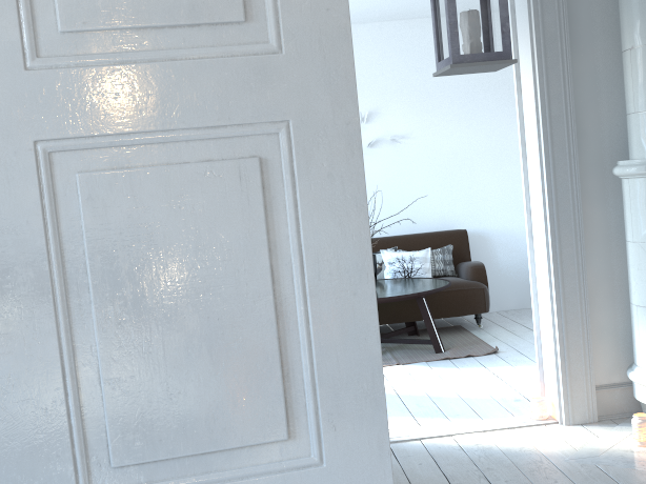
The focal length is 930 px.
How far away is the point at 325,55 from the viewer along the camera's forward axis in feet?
5.26

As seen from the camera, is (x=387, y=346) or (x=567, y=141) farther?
(x=387, y=346)

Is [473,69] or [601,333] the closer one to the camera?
[473,69]

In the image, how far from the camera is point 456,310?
787 centimetres

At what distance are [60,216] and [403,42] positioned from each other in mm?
7491

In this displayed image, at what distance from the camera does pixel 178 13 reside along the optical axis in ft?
5.07

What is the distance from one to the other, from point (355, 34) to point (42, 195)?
742cm

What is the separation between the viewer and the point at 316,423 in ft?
5.34

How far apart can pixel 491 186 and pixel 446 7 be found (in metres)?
5.90

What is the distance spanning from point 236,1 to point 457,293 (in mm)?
6496

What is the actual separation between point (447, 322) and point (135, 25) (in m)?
7.30

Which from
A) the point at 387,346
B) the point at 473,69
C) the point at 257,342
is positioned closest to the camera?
the point at 257,342

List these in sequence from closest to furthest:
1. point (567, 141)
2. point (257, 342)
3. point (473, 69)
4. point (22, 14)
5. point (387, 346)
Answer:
point (22, 14) → point (257, 342) → point (473, 69) → point (567, 141) → point (387, 346)

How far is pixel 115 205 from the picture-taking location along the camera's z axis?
5.03 ft

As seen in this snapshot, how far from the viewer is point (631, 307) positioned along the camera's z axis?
4665mm

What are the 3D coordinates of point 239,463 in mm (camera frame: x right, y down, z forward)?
(-145, 383, 1604)

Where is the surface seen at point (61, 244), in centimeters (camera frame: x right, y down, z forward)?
(-43, 0, 152)

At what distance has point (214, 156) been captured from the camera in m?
1.57

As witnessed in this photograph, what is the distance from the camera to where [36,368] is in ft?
4.97

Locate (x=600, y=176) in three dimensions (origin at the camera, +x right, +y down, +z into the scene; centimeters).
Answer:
(144, -34, 484)

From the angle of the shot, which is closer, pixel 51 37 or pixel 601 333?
pixel 51 37

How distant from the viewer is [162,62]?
5.06ft

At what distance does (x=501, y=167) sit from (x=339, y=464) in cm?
747
